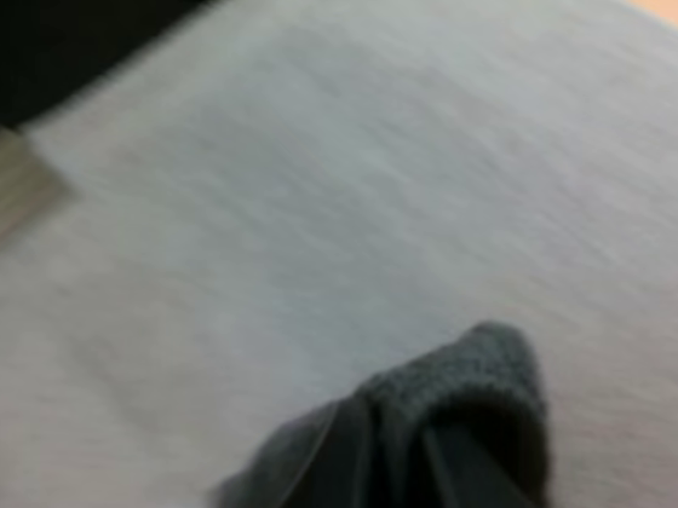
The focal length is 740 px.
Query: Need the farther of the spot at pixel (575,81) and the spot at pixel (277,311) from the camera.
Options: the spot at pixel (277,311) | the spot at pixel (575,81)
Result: the spot at pixel (575,81)
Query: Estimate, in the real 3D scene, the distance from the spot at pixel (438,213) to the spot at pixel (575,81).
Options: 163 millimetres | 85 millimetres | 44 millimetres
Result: 163 millimetres
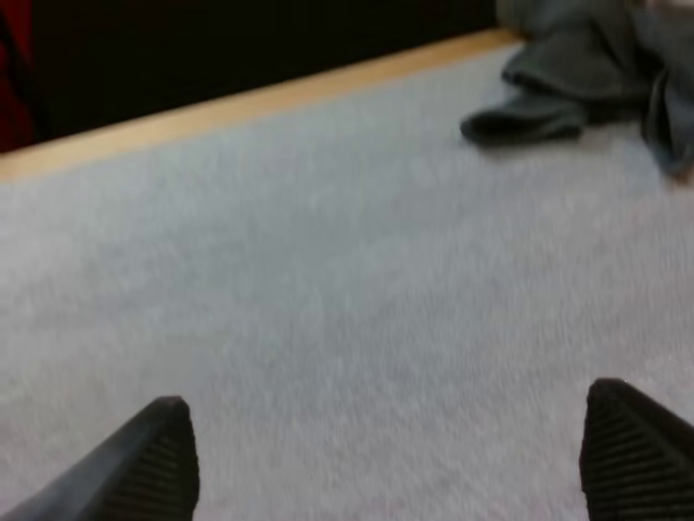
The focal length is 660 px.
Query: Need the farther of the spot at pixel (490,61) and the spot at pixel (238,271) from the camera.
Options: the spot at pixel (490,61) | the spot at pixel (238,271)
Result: the spot at pixel (490,61)
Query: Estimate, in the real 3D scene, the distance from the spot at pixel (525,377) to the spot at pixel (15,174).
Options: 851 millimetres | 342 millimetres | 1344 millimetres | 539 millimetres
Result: 539 millimetres
